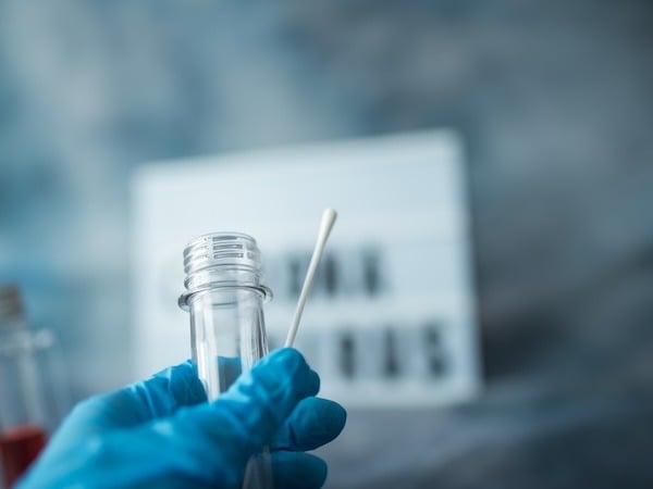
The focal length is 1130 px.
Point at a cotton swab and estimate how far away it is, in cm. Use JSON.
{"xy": [311, 271], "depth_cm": 43.5}
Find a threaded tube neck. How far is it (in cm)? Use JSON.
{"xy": [222, 264], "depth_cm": 43.4}
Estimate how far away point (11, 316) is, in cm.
58.0
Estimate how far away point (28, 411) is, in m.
0.58
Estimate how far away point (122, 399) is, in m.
0.46
